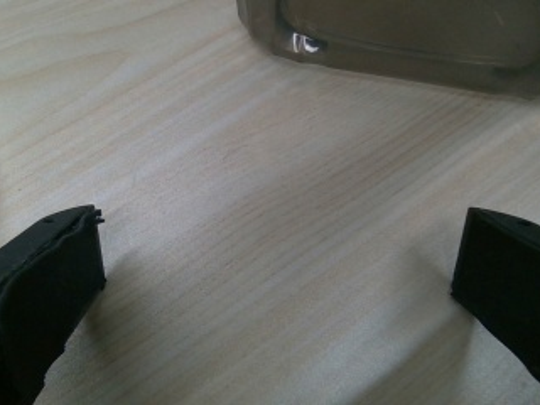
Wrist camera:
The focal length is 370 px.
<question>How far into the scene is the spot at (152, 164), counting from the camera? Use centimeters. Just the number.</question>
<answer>11.4</answer>
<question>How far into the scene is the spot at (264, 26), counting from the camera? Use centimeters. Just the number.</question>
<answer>14.2</answer>
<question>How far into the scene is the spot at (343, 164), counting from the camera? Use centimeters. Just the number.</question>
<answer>11.8</answer>
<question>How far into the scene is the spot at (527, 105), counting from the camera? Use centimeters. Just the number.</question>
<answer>13.3</answer>
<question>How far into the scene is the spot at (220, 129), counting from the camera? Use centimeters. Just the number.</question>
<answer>12.1</answer>
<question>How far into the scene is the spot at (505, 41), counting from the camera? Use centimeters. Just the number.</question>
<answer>14.7</answer>
